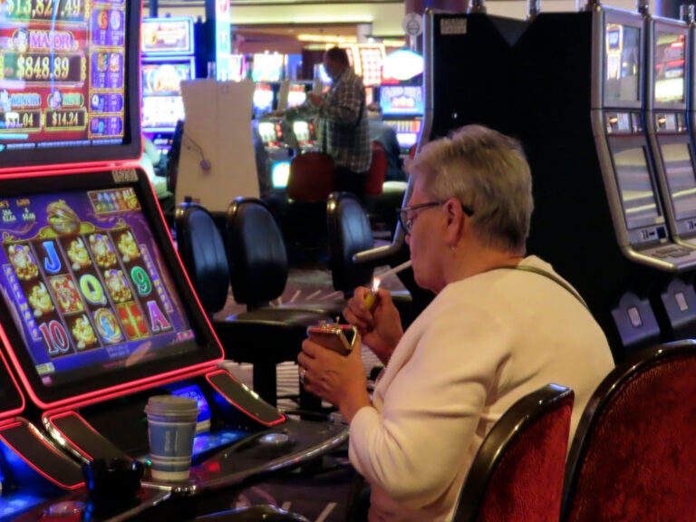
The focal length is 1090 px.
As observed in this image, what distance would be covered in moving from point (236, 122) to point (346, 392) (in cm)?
668

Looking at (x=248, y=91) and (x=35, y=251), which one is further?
(x=248, y=91)

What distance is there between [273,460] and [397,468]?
0.45 meters

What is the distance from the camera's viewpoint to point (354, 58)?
1368cm

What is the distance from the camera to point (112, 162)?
2252 millimetres

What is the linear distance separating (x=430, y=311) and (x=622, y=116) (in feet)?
10.1

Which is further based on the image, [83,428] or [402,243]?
[402,243]

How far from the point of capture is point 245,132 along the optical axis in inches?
327

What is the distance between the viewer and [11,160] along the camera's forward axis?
202 centimetres

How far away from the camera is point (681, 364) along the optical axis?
1.58 metres

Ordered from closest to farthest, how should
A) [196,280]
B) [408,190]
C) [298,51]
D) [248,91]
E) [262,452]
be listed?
[262,452], [408,190], [196,280], [248,91], [298,51]

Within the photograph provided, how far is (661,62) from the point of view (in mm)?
4930

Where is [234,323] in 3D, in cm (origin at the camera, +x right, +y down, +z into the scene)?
(-41, 23, 392)

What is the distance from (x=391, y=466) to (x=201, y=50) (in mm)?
9807

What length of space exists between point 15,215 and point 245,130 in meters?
6.35

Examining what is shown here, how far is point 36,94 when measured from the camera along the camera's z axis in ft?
6.82

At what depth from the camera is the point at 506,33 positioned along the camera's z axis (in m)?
4.41

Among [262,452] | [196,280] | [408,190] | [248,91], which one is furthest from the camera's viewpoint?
[248,91]

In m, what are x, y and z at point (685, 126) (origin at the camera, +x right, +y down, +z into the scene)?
(1.60, -0.64, 5.18)

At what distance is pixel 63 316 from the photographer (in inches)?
79.5

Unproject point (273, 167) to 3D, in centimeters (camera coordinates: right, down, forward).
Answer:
(-67, -84, 973)

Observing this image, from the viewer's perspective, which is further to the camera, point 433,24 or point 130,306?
point 433,24

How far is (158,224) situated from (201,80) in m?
6.19
